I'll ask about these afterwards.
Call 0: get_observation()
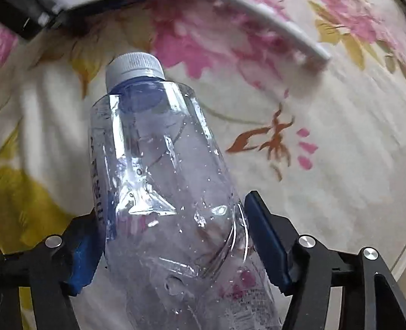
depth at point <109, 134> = 0.097 m
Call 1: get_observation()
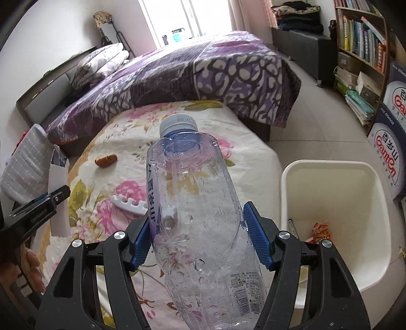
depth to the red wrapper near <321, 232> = 0.308 m
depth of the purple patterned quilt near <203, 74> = 0.421 m
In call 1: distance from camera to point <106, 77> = 1.175 m
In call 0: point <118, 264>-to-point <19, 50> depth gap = 0.069 m
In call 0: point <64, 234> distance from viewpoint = 0.078 m
